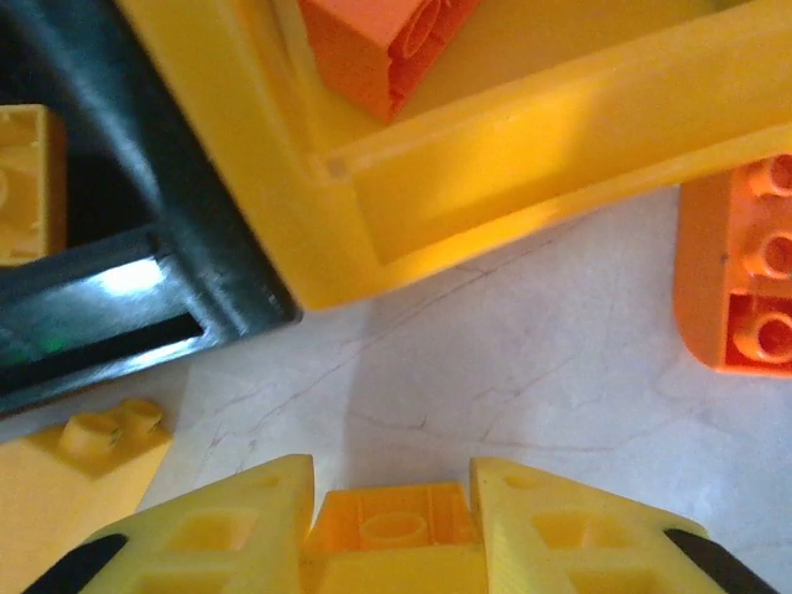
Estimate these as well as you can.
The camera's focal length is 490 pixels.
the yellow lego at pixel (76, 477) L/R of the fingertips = left
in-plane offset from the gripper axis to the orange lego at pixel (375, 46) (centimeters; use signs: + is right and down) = (-0.3, -7.5)
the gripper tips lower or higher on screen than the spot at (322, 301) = lower
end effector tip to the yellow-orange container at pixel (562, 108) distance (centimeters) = 7.1
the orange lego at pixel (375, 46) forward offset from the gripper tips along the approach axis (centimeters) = 2.6
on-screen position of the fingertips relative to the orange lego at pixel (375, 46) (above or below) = below
